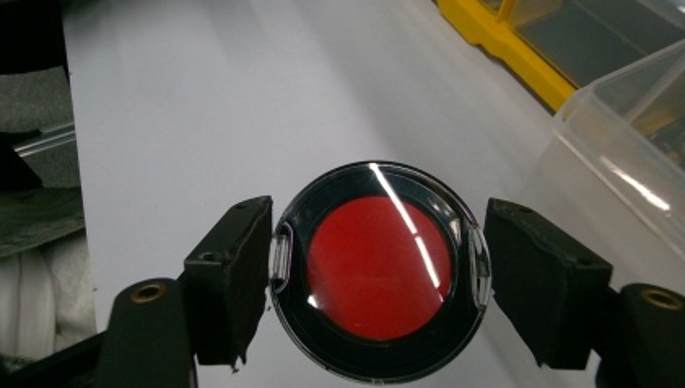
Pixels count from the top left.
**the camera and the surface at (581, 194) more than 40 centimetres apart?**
no

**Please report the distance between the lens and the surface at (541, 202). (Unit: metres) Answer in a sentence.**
Relative to the camera, the surface at (541, 202) sits at a depth of 0.223 metres.

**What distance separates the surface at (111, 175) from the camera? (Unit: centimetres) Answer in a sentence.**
The distance from the camera to the surface at (111, 175) is 25.0 centimetres.

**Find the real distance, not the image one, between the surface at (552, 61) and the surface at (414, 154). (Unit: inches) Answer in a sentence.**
Taking depth into account, the surface at (552, 61) and the surface at (414, 154) are 4.6 inches apart.

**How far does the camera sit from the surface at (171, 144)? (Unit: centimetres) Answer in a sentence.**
The distance between the lens and the surface at (171, 144) is 26.1 centimetres.

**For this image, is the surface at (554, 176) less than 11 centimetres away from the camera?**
no

